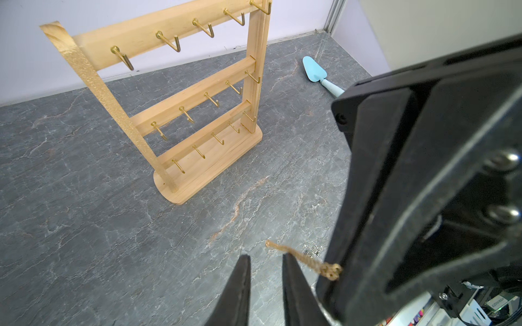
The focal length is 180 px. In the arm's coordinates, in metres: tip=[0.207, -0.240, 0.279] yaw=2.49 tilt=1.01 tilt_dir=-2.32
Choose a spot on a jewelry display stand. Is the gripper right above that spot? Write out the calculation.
Jewelry display stand: pixel (197, 97)
Where the gripper would land: (241, 272)
Gap right in the picture ~ -0.081 m
Gap up in the picture ~ 0.199 m
Picture right, in the arm's axes = (cos(yaw), sin(yaw)) = (cos(2.49), sin(2.49)) = (-0.795, 0.606)
Picture up, in the arm's axes = (-sin(yaw), cos(yaw)) = (-0.606, -0.795)
Move = gap right * picture right + gap up * picture up = -0.081 * (-0.795, 0.606) + 0.199 * (-0.606, -0.795) = (-0.056, -0.207) m
Target = tip + move = (0.207, -0.240) + (-0.056, -0.207) = (0.151, -0.447) m
Length of the move = sqrt((-0.056)**2 + (-0.207)**2) = 0.214 m
Lined up (within 0.02 m)? 0.214 >= 0.02, so no
